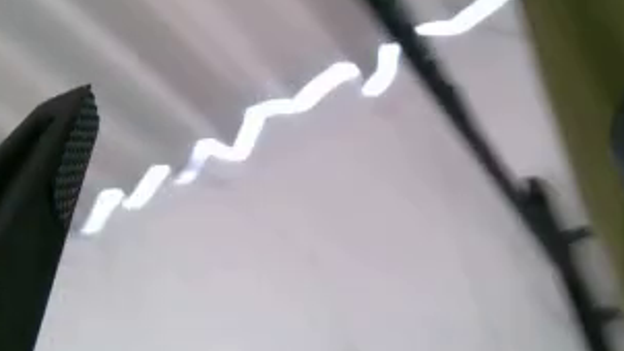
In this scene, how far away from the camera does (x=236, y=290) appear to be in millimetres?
1449

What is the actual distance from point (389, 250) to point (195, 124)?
1.972 feet

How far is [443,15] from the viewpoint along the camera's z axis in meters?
1.49

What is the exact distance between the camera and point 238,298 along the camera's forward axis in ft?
4.70

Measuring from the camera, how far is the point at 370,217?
4.484 feet

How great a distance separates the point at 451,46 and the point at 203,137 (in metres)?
0.64

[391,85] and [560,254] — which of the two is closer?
[560,254]

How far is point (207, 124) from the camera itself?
1629mm

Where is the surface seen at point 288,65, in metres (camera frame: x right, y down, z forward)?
(-0.058, -0.258, 1.537)

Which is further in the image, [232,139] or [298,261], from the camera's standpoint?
[232,139]

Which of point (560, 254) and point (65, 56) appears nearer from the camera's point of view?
point (560, 254)

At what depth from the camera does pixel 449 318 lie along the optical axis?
1.17 metres

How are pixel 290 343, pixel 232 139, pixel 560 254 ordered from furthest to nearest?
1. pixel 232 139
2. pixel 290 343
3. pixel 560 254

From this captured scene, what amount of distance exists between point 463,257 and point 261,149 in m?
0.62

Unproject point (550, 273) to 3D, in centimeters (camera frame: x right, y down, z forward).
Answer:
(39.2, 16.0, 112.4)

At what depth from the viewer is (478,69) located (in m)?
1.42

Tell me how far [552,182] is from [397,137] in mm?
356

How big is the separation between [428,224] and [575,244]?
27.4cm

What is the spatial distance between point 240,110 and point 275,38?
0.24m

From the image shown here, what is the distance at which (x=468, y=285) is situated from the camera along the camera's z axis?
118.6 cm

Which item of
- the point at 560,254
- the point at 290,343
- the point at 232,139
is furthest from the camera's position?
the point at 232,139

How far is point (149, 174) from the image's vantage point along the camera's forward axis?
172.7 cm

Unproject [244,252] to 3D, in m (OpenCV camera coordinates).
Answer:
(-0.151, 0.169, 1.491)
